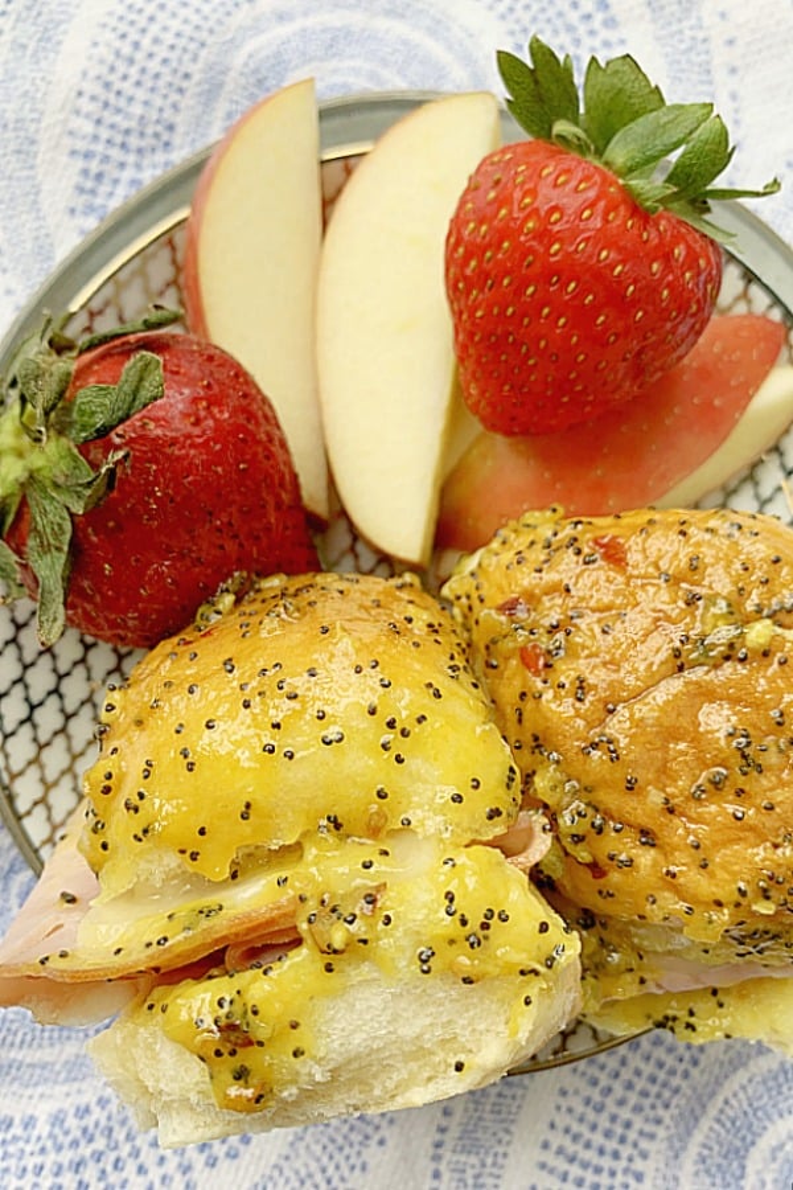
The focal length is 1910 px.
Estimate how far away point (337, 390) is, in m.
0.294
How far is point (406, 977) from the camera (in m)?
0.231
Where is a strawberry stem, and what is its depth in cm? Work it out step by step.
Position in the image: (627, 130)
Endpoints: (497, 56), (764, 196)
Size in the image = √((764 − 497)² + (196 − 56)²) = 301 px
Real size ≈ 4.2 cm
Depth = focal length × real size ÷ size in the image = 1910 × 4.2 ÷ 301 = 26.7 cm
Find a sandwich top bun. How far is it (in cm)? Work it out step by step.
Position in the image: (298, 733)
Endpoints: (87, 784), (480, 689)
Size in the image = √((480 − 87)² + (784 − 689)²) = 404 px
Real size ≈ 5.1 cm
Depth = focal length × real size ÷ size in the image = 1910 × 5.1 ÷ 404 = 24.1 cm
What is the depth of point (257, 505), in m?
0.272
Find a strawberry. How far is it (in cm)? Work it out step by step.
Position in the image: (584, 243)
Endpoints: (529, 430), (636, 65)
Size in the image = √((636 − 529)² + (430 − 65)²) = 380 px
Real size ≈ 5.4 cm
Depth = focal length × real size ÷ size in the image = 1910 × 5.4 ÷ 380 = 27.1 cm
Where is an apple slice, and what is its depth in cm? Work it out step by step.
Position in the image: (397, 321)
Endpoints: (373, 544), (420, 107)
Size in the image = √((420 − 373)² + (544 − 107)²) = 440 px
Real size ≈ 6.8 cm
Depth = focal length × real size ÷ size in the image = 1910 × 6.8 ÷ 440 = 29.5 cm
